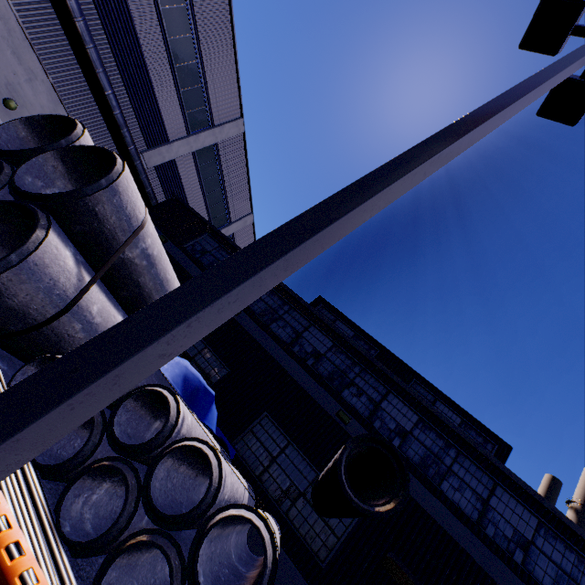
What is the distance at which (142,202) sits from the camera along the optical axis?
22.2ft

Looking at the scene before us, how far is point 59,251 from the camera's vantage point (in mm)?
4938

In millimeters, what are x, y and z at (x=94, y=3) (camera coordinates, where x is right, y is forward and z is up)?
(-8446, 12484, 12348)

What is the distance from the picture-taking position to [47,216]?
16.4 ft

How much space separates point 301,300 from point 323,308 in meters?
4.05

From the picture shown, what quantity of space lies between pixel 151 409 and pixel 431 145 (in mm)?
5529

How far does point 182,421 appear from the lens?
453cm

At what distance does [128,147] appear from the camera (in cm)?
1527

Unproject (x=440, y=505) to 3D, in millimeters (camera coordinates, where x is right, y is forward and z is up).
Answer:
(4270, 8461, -6147)

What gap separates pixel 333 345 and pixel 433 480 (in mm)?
5303

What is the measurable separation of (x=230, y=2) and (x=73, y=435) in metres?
21.1

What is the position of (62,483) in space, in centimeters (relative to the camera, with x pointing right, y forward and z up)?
(-335, 426, -279)

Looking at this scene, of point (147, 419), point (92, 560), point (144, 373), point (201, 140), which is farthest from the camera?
point (201, 140)

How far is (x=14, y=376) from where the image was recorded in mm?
4637

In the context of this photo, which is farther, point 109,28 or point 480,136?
point 109,28

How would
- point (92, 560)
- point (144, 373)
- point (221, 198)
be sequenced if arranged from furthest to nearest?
point (221, 198), point (92, 560), point (144, 373)

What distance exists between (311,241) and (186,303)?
666 millimetres

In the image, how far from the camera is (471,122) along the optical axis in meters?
2.33

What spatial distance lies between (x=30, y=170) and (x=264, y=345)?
8.31 meters

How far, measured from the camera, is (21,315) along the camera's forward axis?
4.73 meters

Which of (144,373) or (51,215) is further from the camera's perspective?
(51,215)

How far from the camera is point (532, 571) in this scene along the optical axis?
25.4 ft

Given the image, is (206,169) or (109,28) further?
(206,169)
